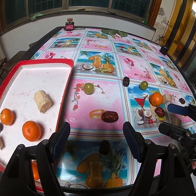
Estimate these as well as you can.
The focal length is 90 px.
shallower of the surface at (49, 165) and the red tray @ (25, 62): The surface at (49, 165)
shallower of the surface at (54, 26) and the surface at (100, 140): The surface at (100, 140)
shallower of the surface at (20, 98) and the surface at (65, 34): The surface at (20, 98)
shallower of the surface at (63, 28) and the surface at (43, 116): The surface at (43, 116)
